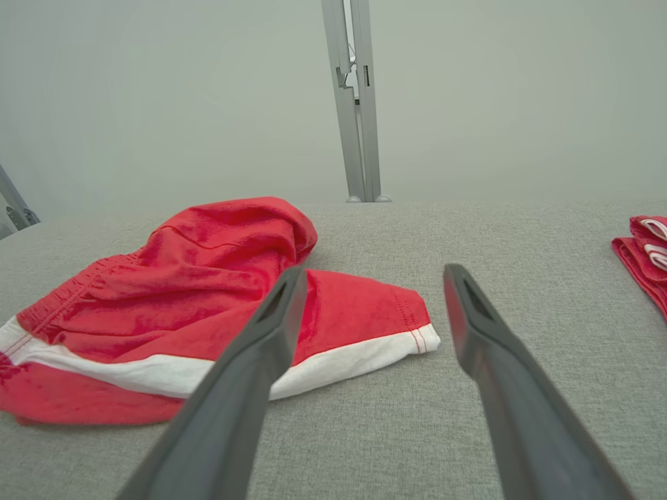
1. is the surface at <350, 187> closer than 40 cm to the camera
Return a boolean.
False
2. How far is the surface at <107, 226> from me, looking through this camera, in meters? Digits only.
0.505
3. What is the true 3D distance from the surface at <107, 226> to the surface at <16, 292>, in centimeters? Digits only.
14.6
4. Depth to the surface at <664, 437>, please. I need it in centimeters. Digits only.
16.7
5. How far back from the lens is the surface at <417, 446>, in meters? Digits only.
0.188
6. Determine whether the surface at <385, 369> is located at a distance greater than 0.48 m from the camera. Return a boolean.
False
